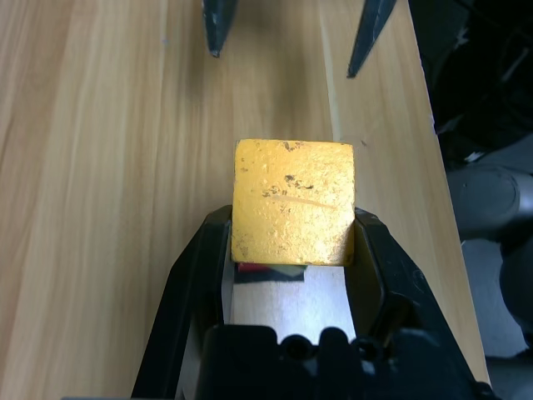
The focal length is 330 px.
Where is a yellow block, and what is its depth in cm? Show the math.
Position in the image: (295, 187)
Endpoints: (291, 263), (296, 141)
Apparent size = sqrt((296 - 291)^2 + (263 - 141)^2) = 122 px
Real size: about 4.1 cm
Depth = focal length * real size / apparent size = 330 * 4.1 / 122 = 11.1 cm
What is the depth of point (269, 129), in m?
0.26
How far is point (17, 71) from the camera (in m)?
0.26
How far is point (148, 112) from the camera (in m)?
0.26
